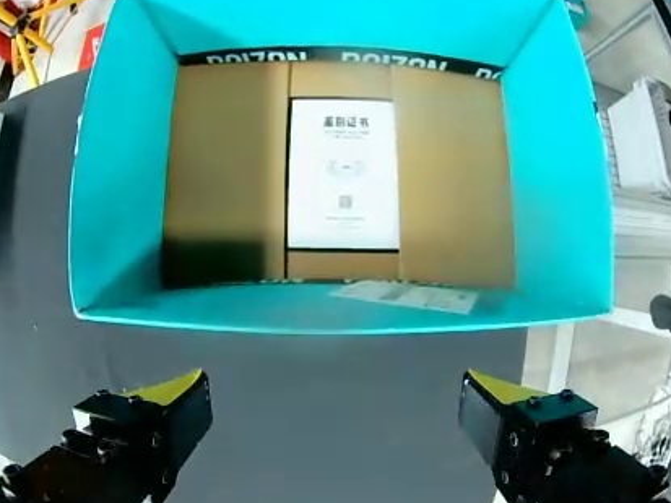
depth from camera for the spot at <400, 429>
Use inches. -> 13.7 in
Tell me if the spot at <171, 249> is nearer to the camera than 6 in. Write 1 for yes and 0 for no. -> 0
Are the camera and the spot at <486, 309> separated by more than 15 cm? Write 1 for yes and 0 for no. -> 1
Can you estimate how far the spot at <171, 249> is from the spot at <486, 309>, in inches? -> 12.3 in
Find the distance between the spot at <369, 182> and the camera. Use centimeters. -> 34.9 cm
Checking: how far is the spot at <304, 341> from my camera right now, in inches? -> 13.7 in
